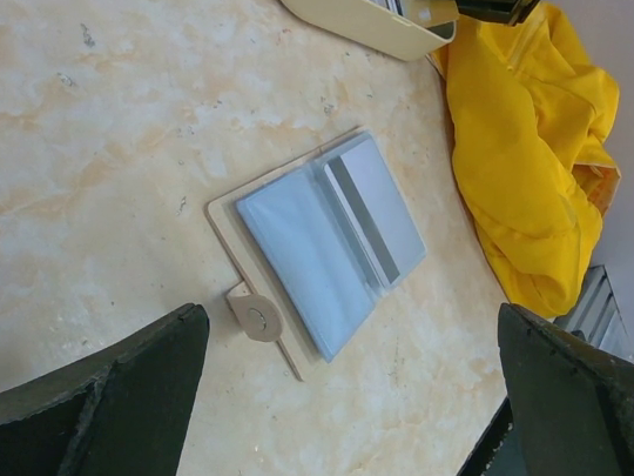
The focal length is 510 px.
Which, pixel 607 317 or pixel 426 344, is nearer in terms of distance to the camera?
pixel 426 344

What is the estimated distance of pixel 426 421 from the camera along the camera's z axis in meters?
0.333

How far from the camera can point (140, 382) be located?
4.09 inches

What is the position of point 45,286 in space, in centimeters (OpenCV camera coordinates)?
(-9.8, 1.8, 18.9)

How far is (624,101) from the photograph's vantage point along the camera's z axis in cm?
67.5

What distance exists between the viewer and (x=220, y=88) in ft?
0.903

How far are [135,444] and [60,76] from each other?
0.557 feet

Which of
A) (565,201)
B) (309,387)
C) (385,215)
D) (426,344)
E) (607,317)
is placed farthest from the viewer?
(607,317)

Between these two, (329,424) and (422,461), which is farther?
(422,461)

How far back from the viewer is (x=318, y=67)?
344 millimetres

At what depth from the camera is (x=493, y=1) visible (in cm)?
39.2

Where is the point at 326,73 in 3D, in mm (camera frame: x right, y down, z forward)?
(7, -112, 349)

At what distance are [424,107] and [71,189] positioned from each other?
0.319 metres

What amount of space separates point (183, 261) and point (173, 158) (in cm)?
5.0

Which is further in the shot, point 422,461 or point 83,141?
point 422,461

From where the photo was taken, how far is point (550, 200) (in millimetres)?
396

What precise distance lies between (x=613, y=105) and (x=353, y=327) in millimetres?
450

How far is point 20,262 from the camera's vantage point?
18.6cm

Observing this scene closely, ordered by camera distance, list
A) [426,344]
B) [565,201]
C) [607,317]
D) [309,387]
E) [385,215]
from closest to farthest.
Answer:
[309,387] < [385,215] < [426,344] < [565,201] < [607,317]

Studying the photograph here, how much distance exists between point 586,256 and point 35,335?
0.470m

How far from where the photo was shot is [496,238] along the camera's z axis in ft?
1.402

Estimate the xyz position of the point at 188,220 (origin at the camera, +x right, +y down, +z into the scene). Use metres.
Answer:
(-0.059, -0.008, 0.240)

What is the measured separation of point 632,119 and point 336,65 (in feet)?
1.736
